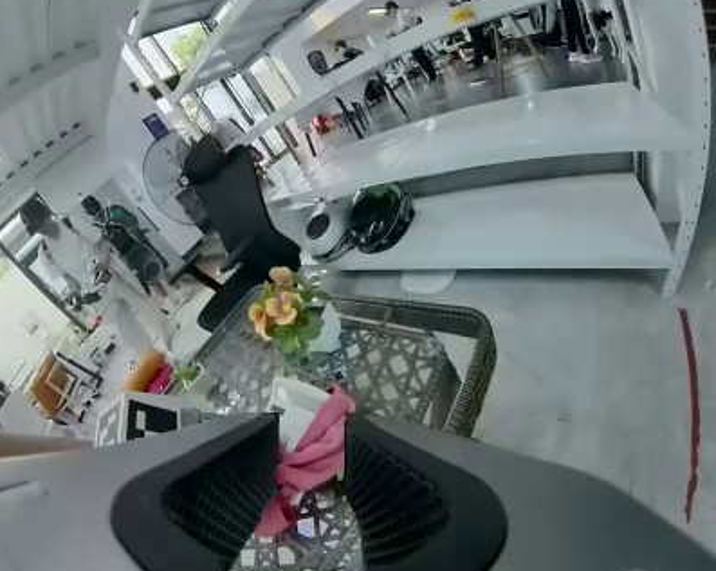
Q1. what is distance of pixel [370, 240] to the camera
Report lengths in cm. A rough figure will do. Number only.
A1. 140

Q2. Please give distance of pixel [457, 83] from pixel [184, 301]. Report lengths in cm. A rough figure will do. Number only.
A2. 464

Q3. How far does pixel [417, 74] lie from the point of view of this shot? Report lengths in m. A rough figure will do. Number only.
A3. 4.17

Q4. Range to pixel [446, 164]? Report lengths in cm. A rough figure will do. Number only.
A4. 87

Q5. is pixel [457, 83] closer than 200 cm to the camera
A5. no

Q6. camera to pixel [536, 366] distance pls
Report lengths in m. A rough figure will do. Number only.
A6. 0.86

